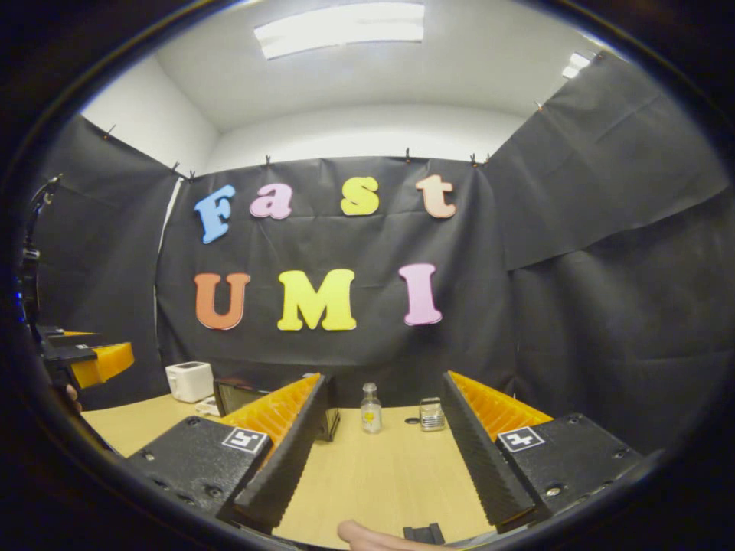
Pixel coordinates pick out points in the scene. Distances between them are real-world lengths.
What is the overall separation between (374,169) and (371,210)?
320 mm

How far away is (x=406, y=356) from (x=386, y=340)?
12.0cm

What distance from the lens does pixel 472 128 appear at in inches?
70.29

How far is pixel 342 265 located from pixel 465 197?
0.780 meters

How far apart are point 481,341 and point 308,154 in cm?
154.9

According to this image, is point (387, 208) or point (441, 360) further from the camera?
point (387, 208)

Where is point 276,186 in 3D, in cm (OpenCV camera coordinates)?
(-50.2, -55.4, 120.9)

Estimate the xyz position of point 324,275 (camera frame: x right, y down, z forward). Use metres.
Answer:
(-0.200, -0.002, 1.129)

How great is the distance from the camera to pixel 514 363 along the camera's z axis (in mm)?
963

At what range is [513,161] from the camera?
979mm

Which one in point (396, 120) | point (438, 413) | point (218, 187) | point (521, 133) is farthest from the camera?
point (396, 120)

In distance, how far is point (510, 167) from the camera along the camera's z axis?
1.017 meters

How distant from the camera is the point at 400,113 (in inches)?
72.56

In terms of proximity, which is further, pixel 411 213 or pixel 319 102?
pixel 319 102

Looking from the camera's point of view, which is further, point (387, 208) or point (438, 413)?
point (387, 208)

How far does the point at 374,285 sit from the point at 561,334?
84.4cm

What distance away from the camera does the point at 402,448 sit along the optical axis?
0.508 meters

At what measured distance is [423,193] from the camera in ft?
4.034

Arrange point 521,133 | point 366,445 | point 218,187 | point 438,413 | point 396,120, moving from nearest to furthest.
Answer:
point 366,445
point 438,413
point 521,133
point 218,187
point 396,120

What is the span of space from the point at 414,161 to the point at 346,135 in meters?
0.813

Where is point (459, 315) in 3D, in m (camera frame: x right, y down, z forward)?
(0.421, 0.208, 1.060)

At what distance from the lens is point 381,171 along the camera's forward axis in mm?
1281

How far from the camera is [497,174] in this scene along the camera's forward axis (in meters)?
1.144
